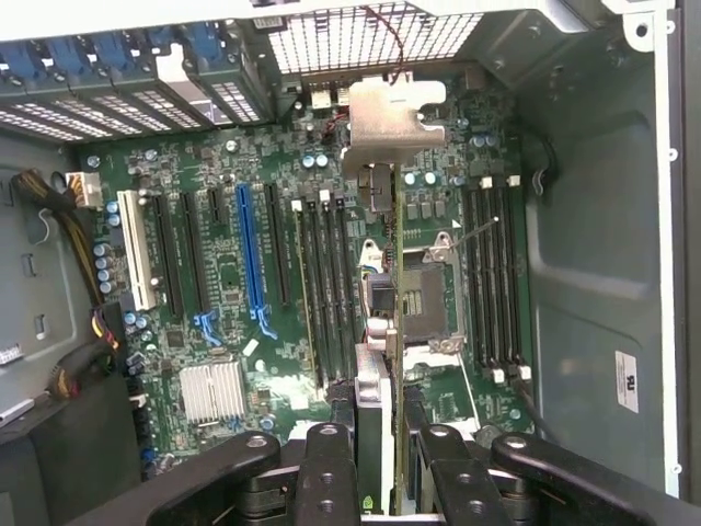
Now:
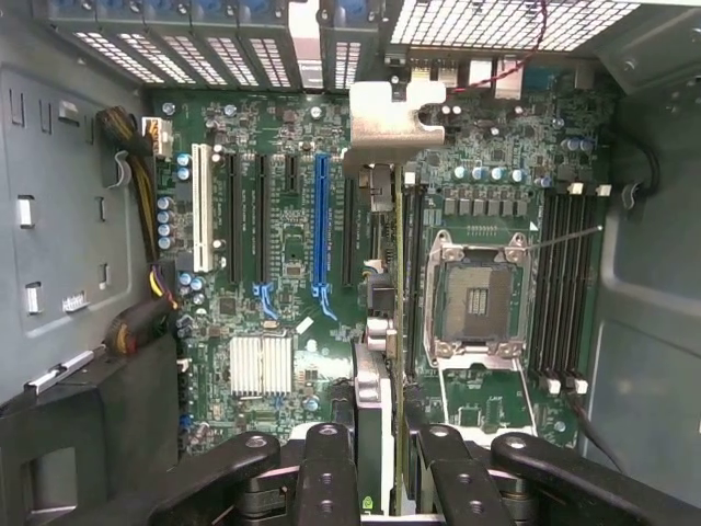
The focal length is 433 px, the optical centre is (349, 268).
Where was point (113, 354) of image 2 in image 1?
[56, 399]
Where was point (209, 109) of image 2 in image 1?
[132, 156]
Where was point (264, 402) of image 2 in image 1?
[223, 427]
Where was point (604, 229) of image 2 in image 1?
[525, 217]
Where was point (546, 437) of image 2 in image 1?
[504, 427]
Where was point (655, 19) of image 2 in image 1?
[501, 22]
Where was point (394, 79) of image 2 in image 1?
[297, 105]
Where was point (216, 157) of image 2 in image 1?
[142, 200]
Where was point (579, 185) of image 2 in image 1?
[489, 179]
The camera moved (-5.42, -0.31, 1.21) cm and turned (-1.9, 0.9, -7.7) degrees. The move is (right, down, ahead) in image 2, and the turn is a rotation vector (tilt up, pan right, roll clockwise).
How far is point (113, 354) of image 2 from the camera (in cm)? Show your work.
In image 1: (56, 399)
Lens distortion: small
Without the rotation = (56, 399) rotated by (1.9, -0.9, 7.7) degrees = (34, 344)
Parallax in x = 34 - 113 = -79 px
Pixels from centre = 34 - 349 = -315 px
Depth = (focal length * move right - pixels from centre * move ahead) / parallax = (433 * (-5.42) - (-315) * 1.21) / (-79) = (-2346.86 - (-381.15)) / (-79) = -1965.71 / (-79) = 24.9 cm
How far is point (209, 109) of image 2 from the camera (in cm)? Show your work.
In image 1: (132, 156)
Lens distortion: small
Without the rotation = (132, 156) rotated by (1.9, -0.9, 7.7) degrees = (139, 110)
Parallax in x = 139 - 209 = -70 px
Pixels from centre = 139 - 349 = -210 px
Depth = (focal length * move right - pixels from centre * move ahead) / parallax = (433 * (-5.42) - (-210) * 1.21) / (-70) = (-2346.86 - (-254.1)) / (-70) = -2092.76 / (-70) = 29.9 cm
